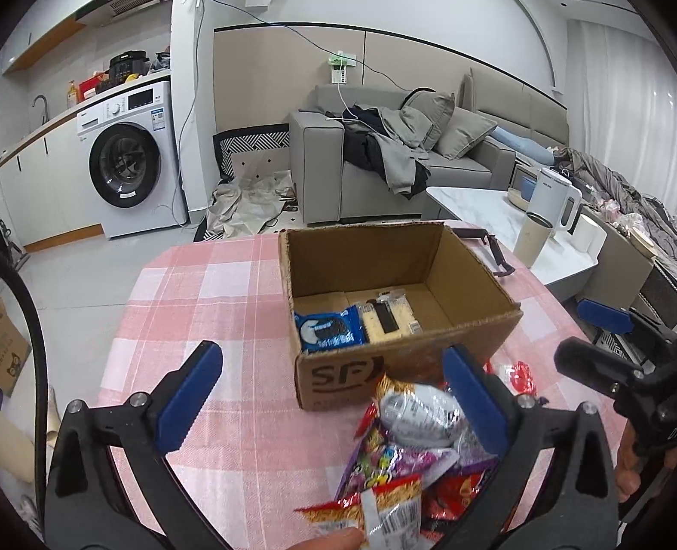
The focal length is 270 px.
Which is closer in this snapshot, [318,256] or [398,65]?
[318,256]

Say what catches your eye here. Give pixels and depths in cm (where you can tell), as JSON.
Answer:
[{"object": "pale yellow wafer pack", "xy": [387, 320], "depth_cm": 35.5}, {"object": "open cardboard box", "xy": [340, 380], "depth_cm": 23.4}, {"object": "barcoded packet", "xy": [383, 513]}, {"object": "grey sofa", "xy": [323, 169], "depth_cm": 163.3}, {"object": "blue Oreo pack", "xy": [329, 330]}, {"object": "white kettle", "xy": [555, 199], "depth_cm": 84.4}]

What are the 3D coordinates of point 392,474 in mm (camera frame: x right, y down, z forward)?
(47, 171, 176)

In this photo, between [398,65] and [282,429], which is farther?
[398,65]

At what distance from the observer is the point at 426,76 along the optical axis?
6.209ft

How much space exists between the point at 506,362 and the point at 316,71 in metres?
2.32

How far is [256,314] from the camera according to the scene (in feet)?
1.31

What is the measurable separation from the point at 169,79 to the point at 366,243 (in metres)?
1.69

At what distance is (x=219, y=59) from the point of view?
1358mm

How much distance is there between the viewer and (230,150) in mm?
1948

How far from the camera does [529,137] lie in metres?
2.29

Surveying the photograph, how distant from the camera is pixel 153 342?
1.084 ft

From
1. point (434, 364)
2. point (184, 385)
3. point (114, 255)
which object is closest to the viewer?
point (184, 385)

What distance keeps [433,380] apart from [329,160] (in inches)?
62.25

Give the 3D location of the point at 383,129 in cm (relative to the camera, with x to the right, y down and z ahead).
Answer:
(34.6, -109.7, 176.7)

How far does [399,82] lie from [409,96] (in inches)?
7.33

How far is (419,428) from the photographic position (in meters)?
0.20

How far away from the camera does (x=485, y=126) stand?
69.62 inches
